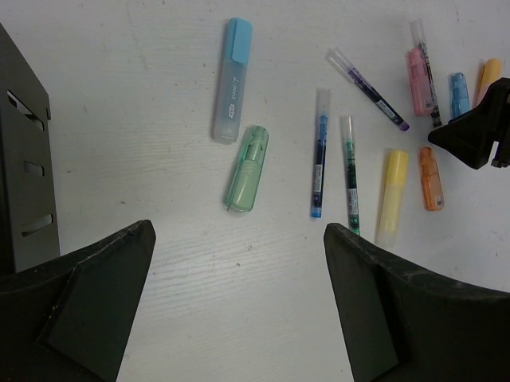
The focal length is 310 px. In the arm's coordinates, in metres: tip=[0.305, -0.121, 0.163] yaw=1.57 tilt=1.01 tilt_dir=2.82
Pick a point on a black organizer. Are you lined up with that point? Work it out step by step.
Black organizer: pixel (24, 176)
Spot straight below the gripper: (172, 220)
Gap right in the picture: about -0.094 m
Gap up in the picture: about 0.025 m
Picture right, in the arm's axes = (cos(yaw), sin(yaw)) = (cos(1.57), sin(1.57)) = (0.001, 1.000)
Picture up, in the arm's axes = (-sin(yaw), cos(yaw)) = (-1.000, 0.001)
Move = gap right * picture right + gap up * picture up = -0.094 * (0.001, 1.000) + 0.025 * (-1.000, 0.001) = (-0.025, -0.094) m
Goal = tip + move = (0.305, -0.121) + (-0.025, -0.094) = (0.280, -0.215) m
Distance to move = sqrt((-0.025)^2 + (-0.094)^2) = 0.097 m
Lined up (within 0.02 m)? 0.097 >= 0.02, so no
